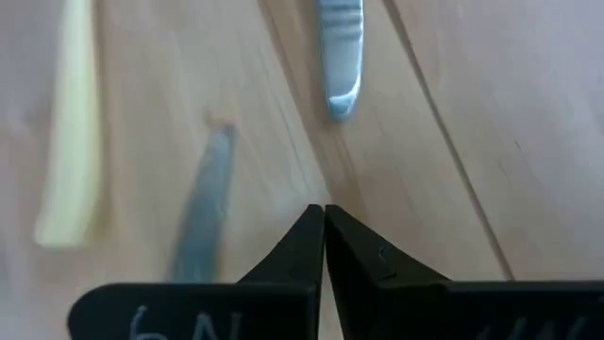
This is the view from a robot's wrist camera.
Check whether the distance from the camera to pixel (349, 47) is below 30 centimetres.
Yes
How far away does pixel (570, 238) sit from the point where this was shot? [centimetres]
Roughly 9.4 centimetres
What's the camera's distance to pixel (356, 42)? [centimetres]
Roughly 10.9 centimetres
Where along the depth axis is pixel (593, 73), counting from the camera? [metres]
Roughly 0.096 metres
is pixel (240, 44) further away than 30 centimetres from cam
No
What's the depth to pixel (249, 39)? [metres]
Roughly 0.120 metres
